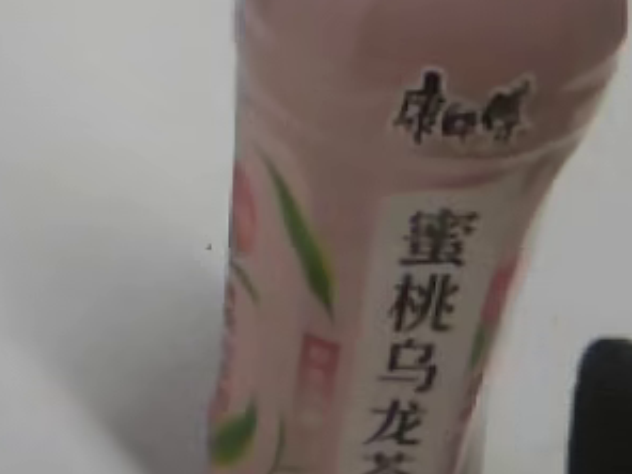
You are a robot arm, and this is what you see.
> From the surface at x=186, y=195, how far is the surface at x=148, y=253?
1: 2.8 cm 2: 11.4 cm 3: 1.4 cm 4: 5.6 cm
1
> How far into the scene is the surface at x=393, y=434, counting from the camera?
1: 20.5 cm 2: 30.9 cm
1
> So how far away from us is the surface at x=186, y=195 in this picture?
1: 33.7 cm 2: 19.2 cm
1
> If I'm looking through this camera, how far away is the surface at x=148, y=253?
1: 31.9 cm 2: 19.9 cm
1
